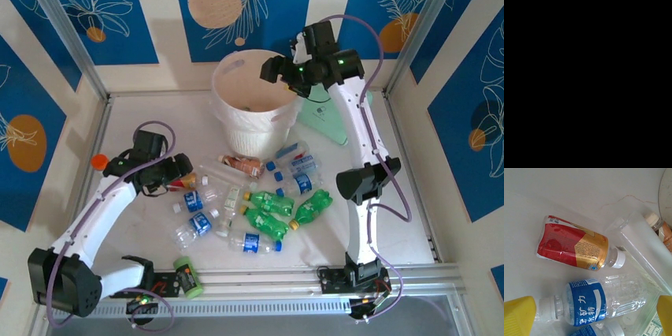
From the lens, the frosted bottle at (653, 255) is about 0.22 metres away.
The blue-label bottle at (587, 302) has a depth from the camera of 0.18 metres.
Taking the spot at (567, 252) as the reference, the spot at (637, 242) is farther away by 0.03 metres.
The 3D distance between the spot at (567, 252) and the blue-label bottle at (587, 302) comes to 0.07 metres.
